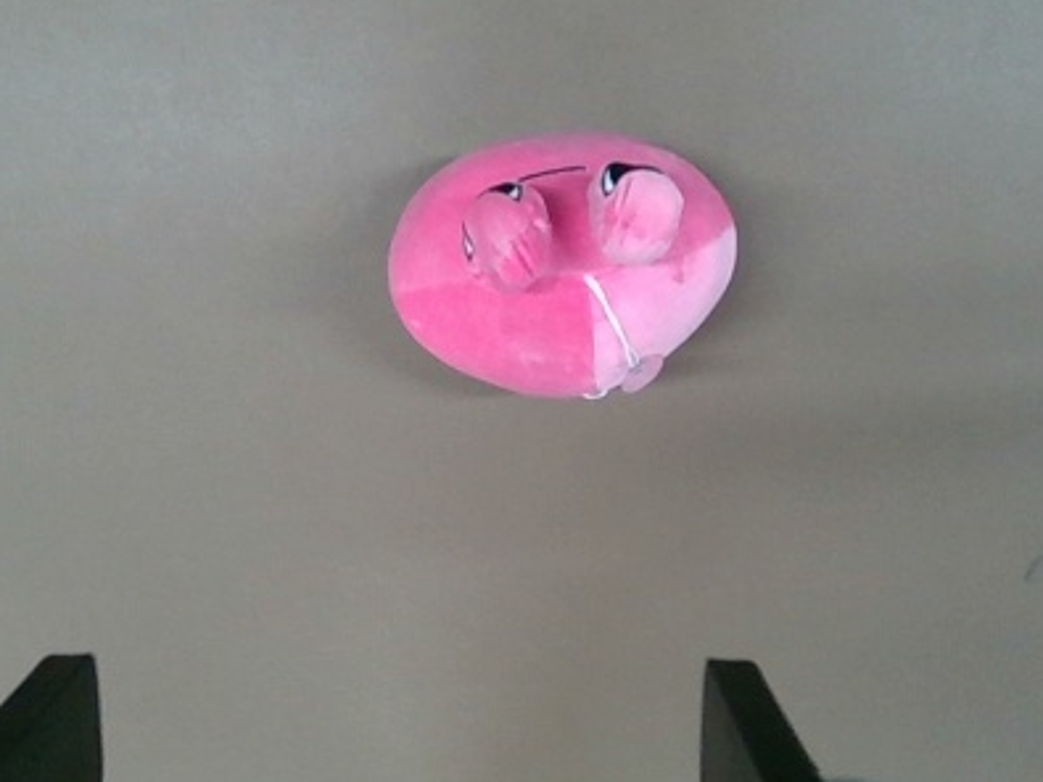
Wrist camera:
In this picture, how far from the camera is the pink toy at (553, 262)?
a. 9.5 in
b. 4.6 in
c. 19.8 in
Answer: c. 19.8 in
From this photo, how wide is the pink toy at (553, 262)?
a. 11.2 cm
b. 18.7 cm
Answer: b. 18.7 cm
